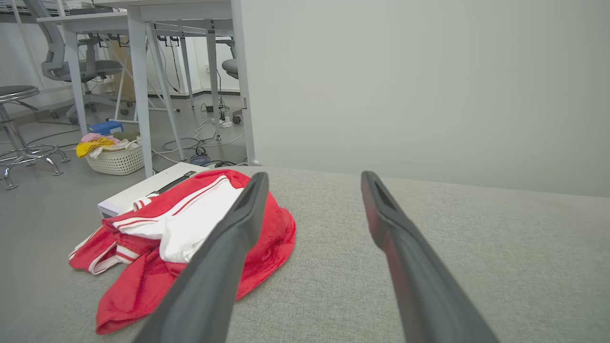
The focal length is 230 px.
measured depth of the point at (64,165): 134 cm
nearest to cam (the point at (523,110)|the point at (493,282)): the point at (493,282)
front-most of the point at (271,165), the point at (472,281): the point at (472,281)
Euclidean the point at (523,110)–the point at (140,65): 126 cm
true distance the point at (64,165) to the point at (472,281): 197 cm
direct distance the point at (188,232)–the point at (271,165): 53 cm
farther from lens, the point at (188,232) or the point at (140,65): the point at (140,65)
